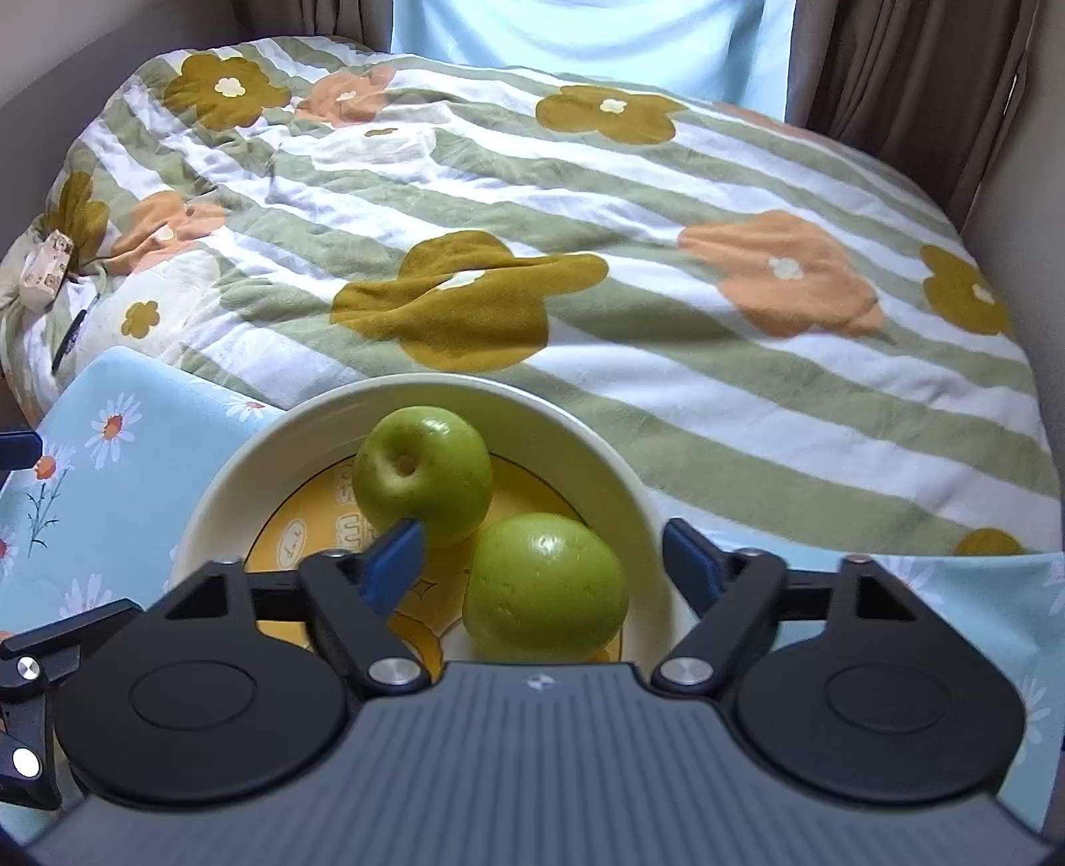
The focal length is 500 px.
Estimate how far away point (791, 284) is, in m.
0.55
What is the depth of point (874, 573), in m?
0.07
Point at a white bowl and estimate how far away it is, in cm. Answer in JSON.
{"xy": [526, 431], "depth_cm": 20.1}
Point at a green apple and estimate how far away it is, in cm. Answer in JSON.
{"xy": [423, 464], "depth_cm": 16.3}
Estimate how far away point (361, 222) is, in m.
0.63
